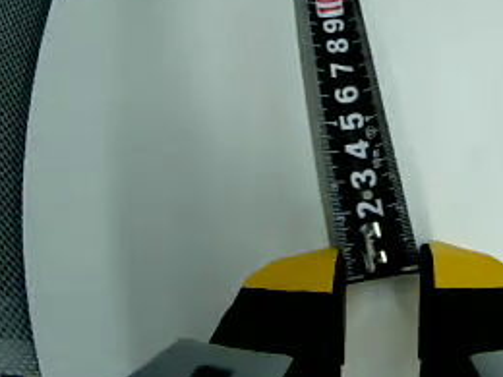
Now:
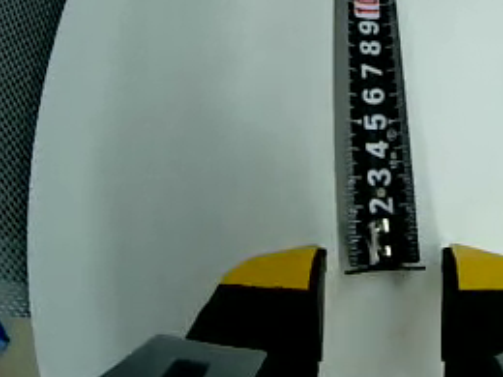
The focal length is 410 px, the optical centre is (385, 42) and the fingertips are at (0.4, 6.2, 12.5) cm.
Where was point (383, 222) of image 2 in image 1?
[374, 226]
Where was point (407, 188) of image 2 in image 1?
[394, 187]
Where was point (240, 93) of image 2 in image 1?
[215, 114]
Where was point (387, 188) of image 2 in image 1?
[374, 189]
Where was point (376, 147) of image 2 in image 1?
[356, 148]
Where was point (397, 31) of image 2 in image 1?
[363, 26]
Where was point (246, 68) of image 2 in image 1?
[218, 89]
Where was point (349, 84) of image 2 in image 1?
[319, 85]
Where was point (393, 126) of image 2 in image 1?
[371, 123]
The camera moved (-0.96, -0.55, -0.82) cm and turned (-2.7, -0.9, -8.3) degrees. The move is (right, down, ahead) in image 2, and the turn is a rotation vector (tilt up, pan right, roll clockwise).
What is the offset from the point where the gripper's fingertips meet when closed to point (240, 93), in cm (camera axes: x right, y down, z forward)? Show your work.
Match in image 1: (215, 114)
Lens distortion: too large to triangulate
Estimated depth ≈ 15.8 cm
Right of the camera ≈ -5.8 cm
Down from the camera ≈ 2.1 cm
From the fingertips = (right, down, depth) - fingertips = (-5.8, 2.1, 15.8) - (0.4, 6.2, 12.5) = (-6.2, -4.1, 3.3) cm
Between the fingers? no
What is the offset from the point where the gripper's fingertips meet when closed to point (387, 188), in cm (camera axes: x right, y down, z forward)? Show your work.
Match in image 1: (374, 189)
Lens distortion: too large to triangulate
Estimated depth ≈ 13.2 cm
Right of the camera ≈ 0.1 cm
Down from the camera ≈ 4.9 cm
From the fingertips = (right, down, depth) - fingertips = (0.1, 4.9, 13.2) - (0.4, 6.2, 12.5) = (-0.3, -1.3, 0.7) cm
Between the fingers? maybe
